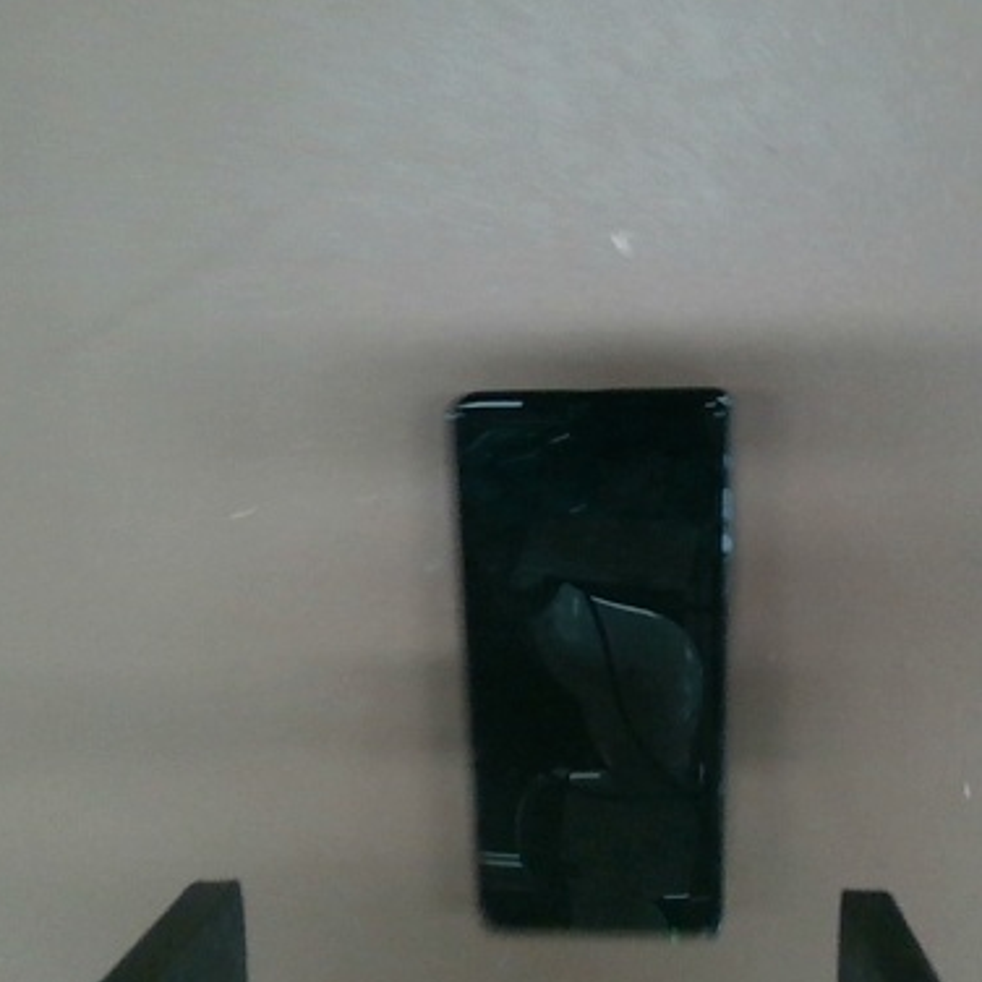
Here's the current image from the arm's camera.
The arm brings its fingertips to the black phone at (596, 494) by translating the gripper 0.3in right, 2.4in up and 3.9in forward.
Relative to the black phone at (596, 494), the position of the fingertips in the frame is lower.
